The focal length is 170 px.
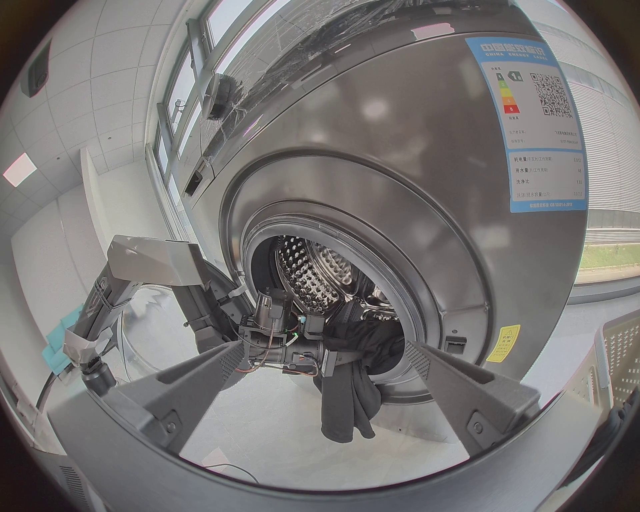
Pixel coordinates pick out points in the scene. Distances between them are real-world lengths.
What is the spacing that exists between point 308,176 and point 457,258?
0.453 feet

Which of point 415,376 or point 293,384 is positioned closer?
point 415,376

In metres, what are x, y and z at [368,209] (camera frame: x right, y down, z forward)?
(0.037, -0.037, 0.133)

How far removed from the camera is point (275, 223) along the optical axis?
7.94 inches

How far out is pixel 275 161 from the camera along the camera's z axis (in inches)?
6.07

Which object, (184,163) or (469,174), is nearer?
(469,174)

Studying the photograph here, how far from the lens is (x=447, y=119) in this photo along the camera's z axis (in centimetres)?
6.8

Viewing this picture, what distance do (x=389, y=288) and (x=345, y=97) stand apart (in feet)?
0.511

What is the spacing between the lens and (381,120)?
0.089 metres

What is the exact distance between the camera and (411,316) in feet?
0.503

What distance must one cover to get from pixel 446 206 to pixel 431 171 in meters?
0.024

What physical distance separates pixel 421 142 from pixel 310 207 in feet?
0.365

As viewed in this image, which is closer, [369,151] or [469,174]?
[469,174]

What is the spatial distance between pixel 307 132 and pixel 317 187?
1.88 inches

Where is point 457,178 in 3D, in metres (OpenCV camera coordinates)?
(0.082, -0.046, 0.082)

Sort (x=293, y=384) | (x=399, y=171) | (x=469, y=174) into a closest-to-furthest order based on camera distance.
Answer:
(x=469, y=174)
(x=399, y=171)
(x=293, y=384)

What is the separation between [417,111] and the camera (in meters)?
0.075

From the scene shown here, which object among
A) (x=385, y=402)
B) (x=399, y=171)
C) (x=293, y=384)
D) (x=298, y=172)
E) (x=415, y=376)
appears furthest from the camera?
(x=293, y=384)

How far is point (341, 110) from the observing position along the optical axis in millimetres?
98

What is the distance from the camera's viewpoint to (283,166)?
153 millimetres

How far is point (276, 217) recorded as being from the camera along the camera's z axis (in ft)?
0.648

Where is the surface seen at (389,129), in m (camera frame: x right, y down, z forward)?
(0.043, -0.079, 0.090)

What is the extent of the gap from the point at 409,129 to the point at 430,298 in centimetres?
13.5
